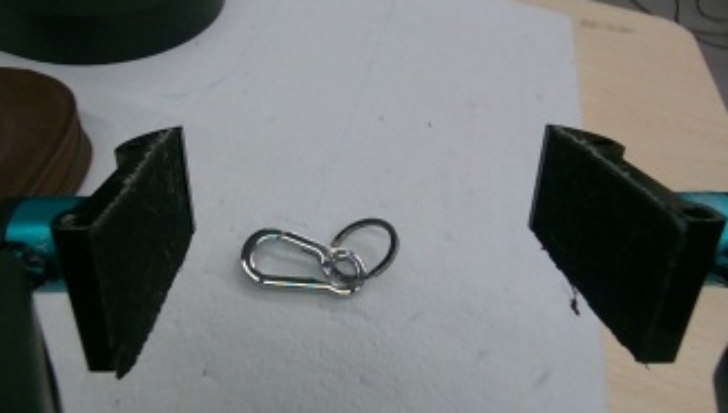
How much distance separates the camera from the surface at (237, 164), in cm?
21.8cm.

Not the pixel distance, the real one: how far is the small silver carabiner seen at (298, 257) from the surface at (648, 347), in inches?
5.2in.

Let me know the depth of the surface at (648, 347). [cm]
8.4cm.

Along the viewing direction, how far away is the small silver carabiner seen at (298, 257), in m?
0.193m.

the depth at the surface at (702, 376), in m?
0.193m.

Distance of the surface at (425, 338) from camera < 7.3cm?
No.

